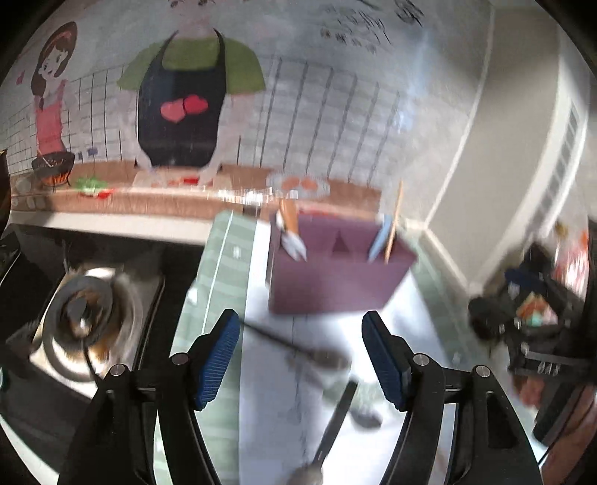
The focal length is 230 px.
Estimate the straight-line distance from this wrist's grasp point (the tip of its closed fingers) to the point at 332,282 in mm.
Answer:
137

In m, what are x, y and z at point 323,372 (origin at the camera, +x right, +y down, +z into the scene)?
(0.029, 0.141, 0.243)

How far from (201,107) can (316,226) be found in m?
0.272

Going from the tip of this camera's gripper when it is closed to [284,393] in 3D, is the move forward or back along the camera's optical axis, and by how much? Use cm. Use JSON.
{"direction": "forward", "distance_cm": 8.4}

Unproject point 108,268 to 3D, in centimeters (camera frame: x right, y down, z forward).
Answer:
(-29.7, 2.6, 26.3)

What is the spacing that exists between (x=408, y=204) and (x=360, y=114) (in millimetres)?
223

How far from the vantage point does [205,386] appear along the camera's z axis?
65 mm

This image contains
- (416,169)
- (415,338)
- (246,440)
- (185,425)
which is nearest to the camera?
(185,425)

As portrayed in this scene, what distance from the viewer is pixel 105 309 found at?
190 millimetres

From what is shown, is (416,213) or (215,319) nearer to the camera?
(215,319)

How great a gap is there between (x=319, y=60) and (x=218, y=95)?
168mm

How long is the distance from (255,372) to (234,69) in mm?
421

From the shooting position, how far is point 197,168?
0.362 metres

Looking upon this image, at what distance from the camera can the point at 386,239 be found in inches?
12.69

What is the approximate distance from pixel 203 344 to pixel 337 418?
201 millimetres

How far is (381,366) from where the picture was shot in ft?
0.269

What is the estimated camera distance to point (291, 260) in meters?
0.231

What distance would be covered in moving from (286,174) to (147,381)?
15.00 inches

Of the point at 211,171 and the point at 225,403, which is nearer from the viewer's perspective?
the point at 225,403

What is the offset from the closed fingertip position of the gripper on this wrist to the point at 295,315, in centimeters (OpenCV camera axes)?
(-0.5, 4.8, 16.2)

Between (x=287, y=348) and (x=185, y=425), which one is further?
(x=287, y=348)

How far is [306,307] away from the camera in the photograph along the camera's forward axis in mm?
284

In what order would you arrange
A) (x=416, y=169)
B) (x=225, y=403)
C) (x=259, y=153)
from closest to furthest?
(x=225, y=403) → (x=259, y=153) → (x=416, y=169)

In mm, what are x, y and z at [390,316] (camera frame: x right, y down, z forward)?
(142, 101, 329)

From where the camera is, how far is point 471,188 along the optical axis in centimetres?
34.8

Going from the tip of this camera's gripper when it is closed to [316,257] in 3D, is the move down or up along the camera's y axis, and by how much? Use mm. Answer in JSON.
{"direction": "up", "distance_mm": 29}

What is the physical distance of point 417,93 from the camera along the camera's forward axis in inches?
11.70
